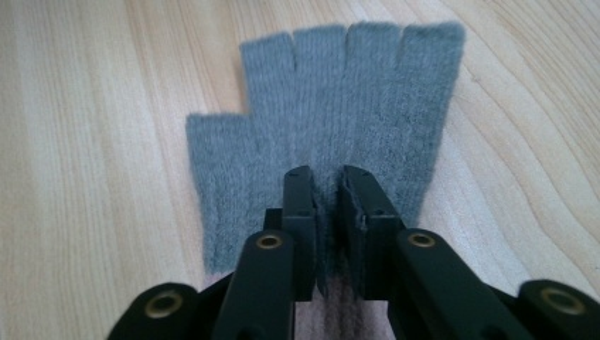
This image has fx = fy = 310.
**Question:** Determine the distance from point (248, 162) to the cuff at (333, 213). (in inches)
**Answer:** Around 1.5 inches.

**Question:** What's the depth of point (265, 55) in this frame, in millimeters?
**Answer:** Somewhere near 132 millimeters.

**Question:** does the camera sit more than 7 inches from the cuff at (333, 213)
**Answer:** Nope.

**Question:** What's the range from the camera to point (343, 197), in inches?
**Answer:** It's 3.7 inches away.

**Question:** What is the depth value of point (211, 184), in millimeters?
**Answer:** That's 115 millimeters.

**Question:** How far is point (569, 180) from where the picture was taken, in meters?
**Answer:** About 0.130 meters from the camera.

